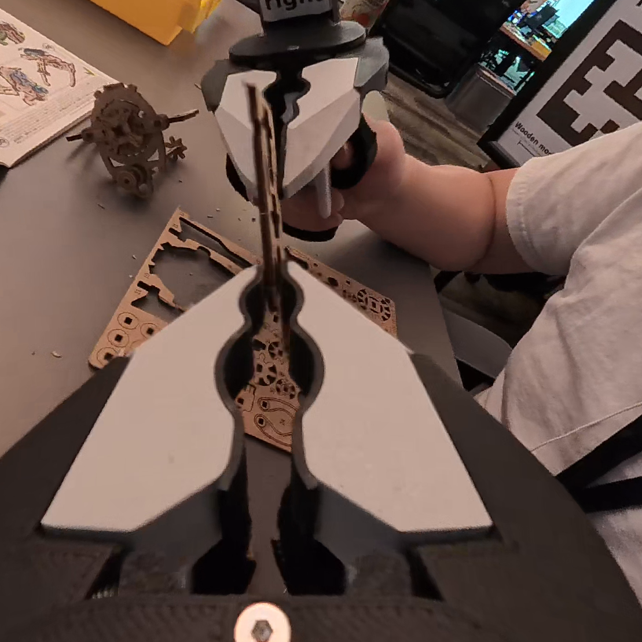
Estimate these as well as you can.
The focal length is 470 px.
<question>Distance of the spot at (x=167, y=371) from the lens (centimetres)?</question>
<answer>About 9 cm.</answer>
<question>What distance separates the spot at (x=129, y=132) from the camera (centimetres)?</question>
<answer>Approximately 26 cm.</answer>
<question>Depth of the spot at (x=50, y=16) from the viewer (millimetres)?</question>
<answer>I'd estimate 358 mm.</answer>
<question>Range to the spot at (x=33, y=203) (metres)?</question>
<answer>It's roughly 0.24 m from the lens.</answer>
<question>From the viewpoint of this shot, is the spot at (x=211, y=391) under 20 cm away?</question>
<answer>Yes</answer>
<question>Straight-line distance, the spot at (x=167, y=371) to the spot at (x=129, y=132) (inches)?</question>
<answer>It's about 9 in.</answer>
